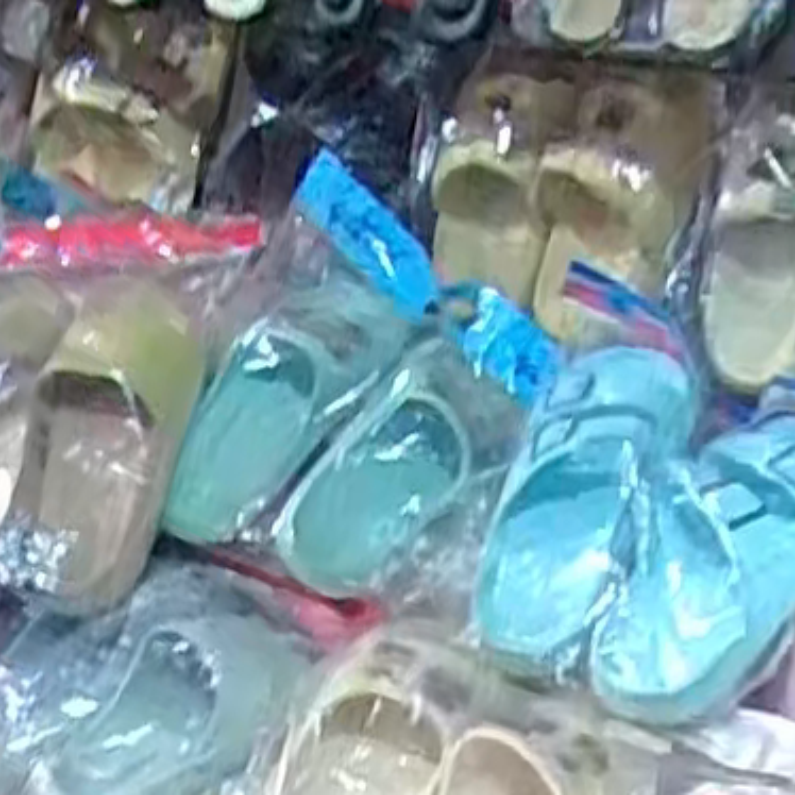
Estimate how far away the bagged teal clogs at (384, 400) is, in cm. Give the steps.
Opposite edges: (345, 164), (166, 532)
True size ≈ 29.7 cm
Size in pixels = sqrt((345 - 166)^2 + (532 - 164)^2) = 409 px
Focal length ≈ 1430 px
Distance = focal length * true size / size in pixels = 1430 * 29.7 / 409 = 103.8 cm
